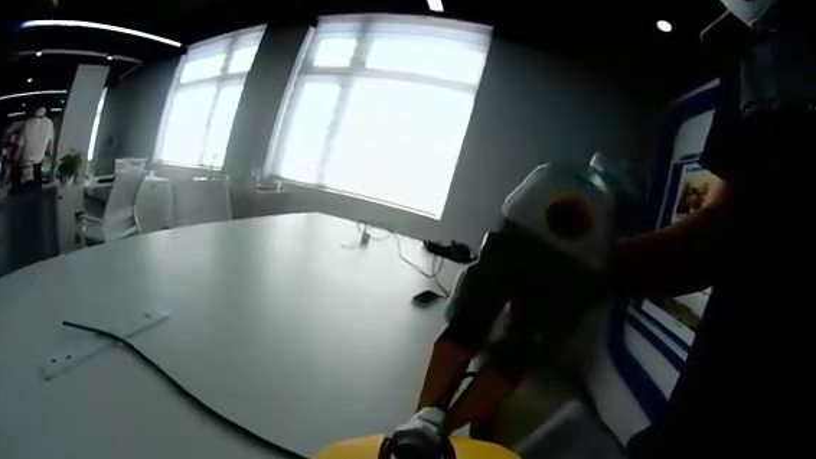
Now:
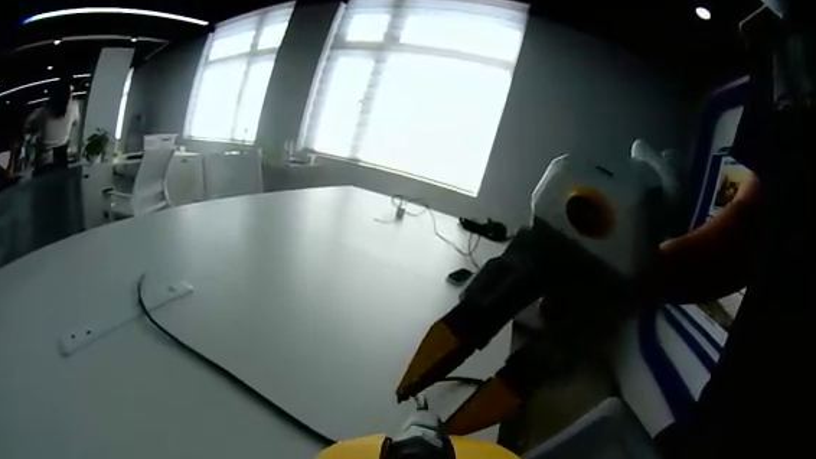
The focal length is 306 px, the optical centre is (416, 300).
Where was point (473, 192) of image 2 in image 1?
[437, 215]
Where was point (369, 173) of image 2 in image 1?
[335, 199]
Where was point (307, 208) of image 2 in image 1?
[275, 235]
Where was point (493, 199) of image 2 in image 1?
[456, 222]
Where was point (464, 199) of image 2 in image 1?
[428, 222]
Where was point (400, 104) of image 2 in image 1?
[364, 129]
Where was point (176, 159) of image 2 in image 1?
[146, 184]
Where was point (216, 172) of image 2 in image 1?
[186, 198]
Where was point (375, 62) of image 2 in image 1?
[341, 88]
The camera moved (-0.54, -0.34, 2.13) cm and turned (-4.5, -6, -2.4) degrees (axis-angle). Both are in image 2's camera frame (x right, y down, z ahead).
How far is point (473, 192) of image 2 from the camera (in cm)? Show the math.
In image 1: (437, 215)
Lens distortion: small
Without the rotation = (437, 215) rotated by (4.5, 6, 2.4) degrees = (475, 189)
Shift in y = 189 − 192 = -3 px, too small to triangulate
Depth by eye ≈ 224.4 cm
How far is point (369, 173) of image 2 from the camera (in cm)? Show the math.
In image 1: (335, 199)
Lens distortion: too large to triangulate
Depth by eye ≈ 244.7 cm
